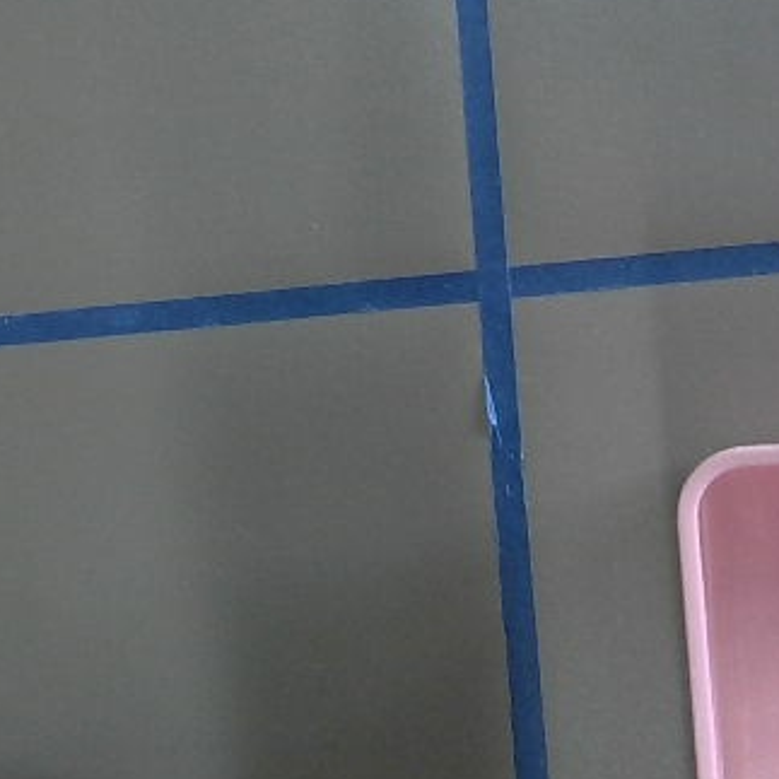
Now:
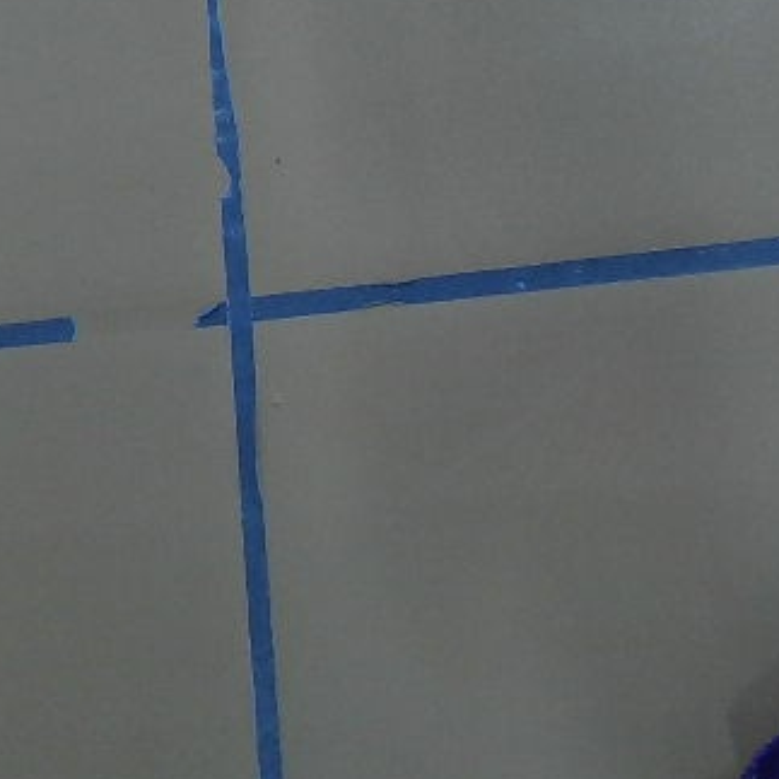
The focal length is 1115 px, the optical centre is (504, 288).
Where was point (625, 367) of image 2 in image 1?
out of view
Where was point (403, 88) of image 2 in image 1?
out of view
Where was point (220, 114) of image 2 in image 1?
out of view
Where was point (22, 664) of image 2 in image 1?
out of view
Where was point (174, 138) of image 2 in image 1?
out of view
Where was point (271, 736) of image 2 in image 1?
out of view
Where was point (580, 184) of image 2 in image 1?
out of view
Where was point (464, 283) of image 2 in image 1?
out of view
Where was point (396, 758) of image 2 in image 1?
out of view
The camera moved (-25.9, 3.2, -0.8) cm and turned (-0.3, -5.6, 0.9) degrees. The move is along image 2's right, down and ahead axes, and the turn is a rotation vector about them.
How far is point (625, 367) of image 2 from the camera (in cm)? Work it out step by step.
Match in image 1: out of view, so can't triangulate
Depth by eye ~ 40.9 cm
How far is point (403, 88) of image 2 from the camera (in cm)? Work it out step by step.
Match in image 1: out of view, so can't triangulate
Depth by eye ~ 43.2 cm
